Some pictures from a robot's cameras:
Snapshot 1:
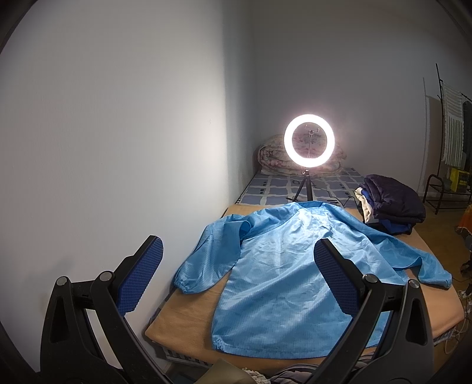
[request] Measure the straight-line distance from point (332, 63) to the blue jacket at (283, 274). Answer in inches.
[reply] 75.0
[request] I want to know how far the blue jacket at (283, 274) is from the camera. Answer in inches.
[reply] 18.5
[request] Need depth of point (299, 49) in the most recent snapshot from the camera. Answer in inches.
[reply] 52.0
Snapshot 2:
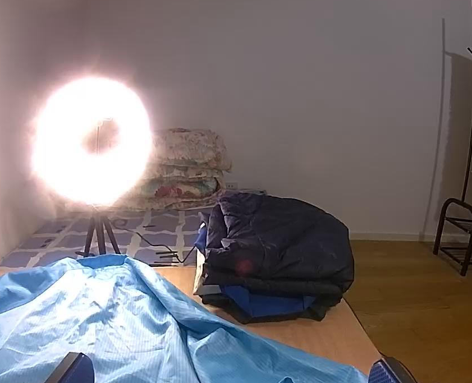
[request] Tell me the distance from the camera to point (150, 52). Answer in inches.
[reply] 66.1
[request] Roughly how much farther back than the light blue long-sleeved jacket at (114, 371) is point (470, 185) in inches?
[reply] 60.6
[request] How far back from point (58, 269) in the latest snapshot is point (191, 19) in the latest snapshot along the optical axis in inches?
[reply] 38.0
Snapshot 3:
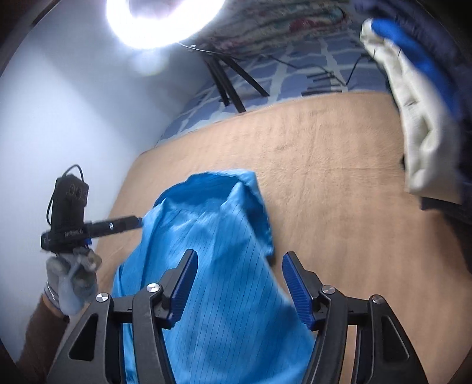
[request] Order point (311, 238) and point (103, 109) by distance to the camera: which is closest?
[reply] point (311, 238)
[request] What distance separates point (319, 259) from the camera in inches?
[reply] 5.3
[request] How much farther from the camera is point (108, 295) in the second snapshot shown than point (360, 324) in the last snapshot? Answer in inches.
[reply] 23.5
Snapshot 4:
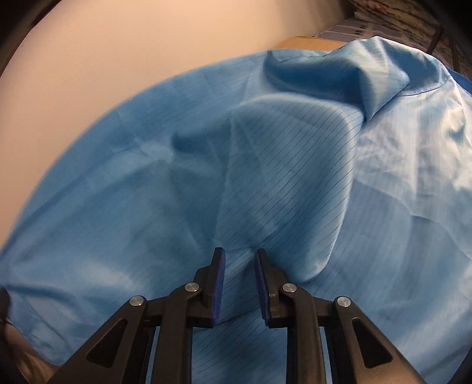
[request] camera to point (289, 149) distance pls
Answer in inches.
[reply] 4.0
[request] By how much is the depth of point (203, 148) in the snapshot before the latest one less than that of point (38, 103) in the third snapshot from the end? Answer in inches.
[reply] 36.0
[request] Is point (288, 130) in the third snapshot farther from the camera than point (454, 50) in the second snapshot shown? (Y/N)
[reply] N
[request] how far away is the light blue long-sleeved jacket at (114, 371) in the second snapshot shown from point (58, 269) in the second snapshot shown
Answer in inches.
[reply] 14.0
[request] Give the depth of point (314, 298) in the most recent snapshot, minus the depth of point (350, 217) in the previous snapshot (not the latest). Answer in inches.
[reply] -2.6
